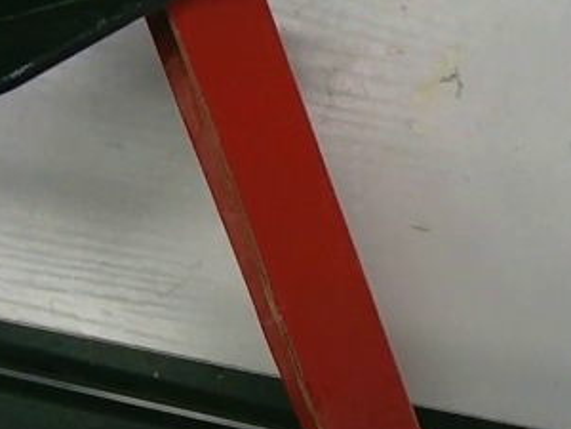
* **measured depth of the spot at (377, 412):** 6.1 inches
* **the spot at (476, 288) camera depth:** 9.1 inches
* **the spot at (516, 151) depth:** 9.1 inches
